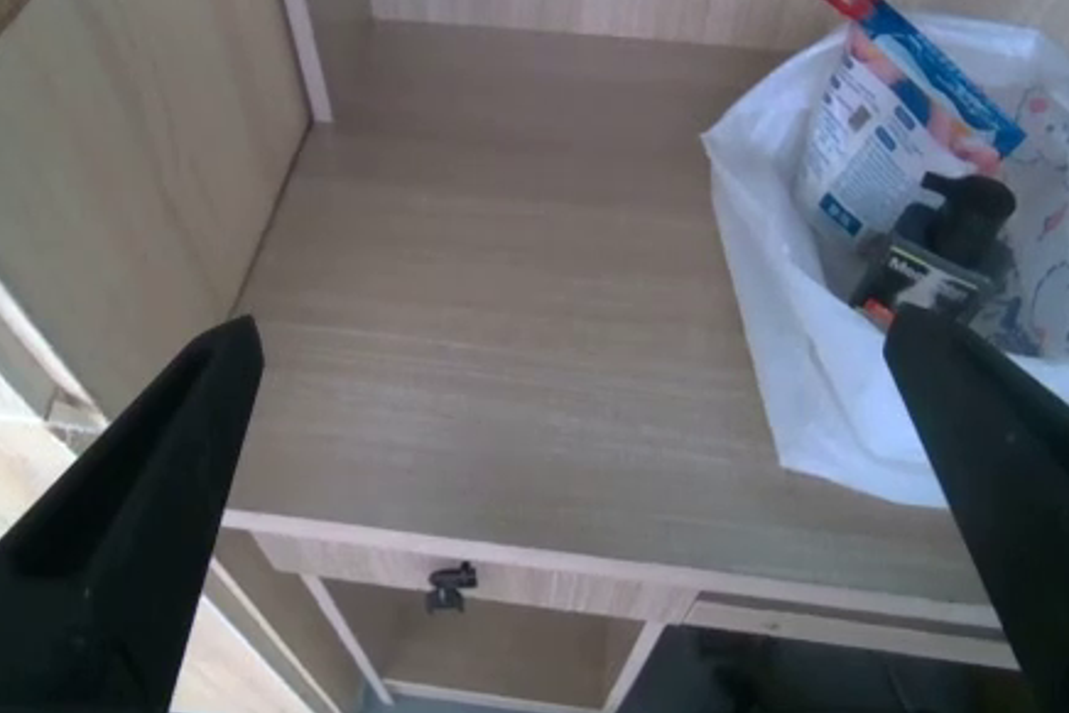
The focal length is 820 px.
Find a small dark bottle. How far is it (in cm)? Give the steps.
Location: (928, 263)
Endpoints: (893, 229), (990, 281)
Apparent size = √((990 - 893)² + (281 - 229)²) = 110 px
True size ≈ 5.5 cm
Depth = focal length × true size / apparent size = 820 × 5.5 / 110 = 41.0 cm
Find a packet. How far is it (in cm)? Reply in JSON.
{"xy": [905, 121], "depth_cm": 48.5}
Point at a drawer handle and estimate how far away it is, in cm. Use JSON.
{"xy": [449, 579], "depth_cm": 48.5}
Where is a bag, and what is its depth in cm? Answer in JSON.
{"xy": [1060, 317], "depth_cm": 44.5}
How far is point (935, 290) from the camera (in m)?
0.443
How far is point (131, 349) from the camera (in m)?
0.414
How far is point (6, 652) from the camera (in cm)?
7.4
